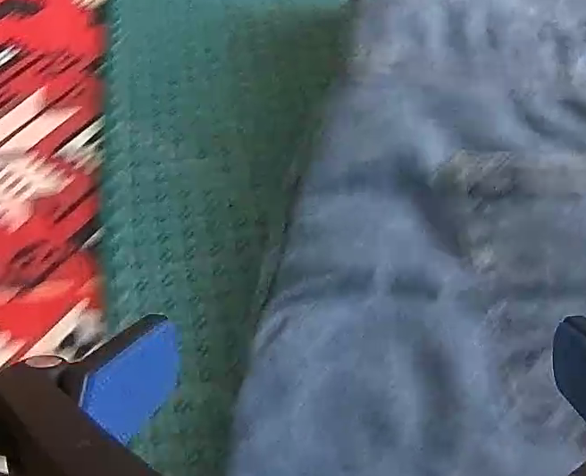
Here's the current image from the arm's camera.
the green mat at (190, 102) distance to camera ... 305 millimetres
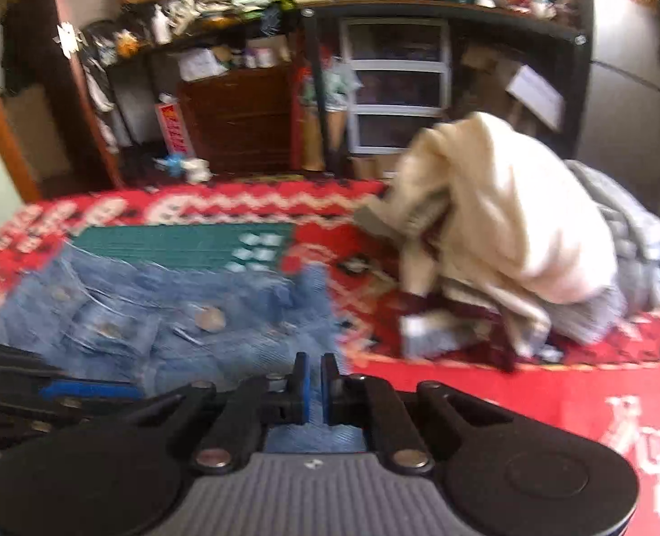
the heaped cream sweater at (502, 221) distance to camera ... 155 millimetres
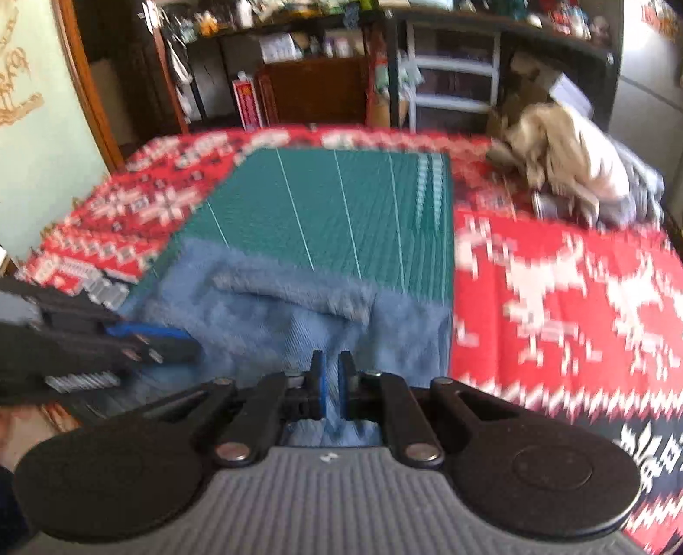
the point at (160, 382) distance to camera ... 185 millimetres
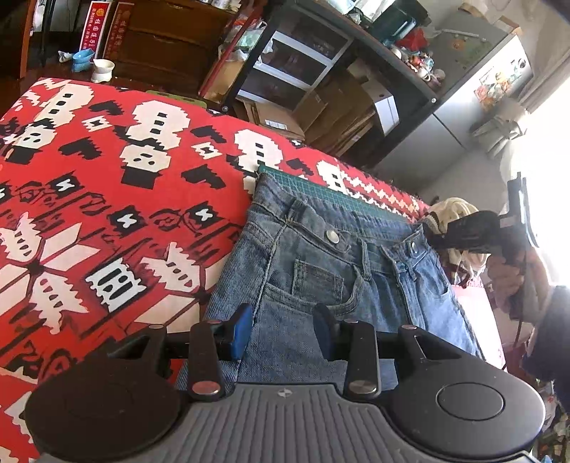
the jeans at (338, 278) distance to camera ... 255 millimetres
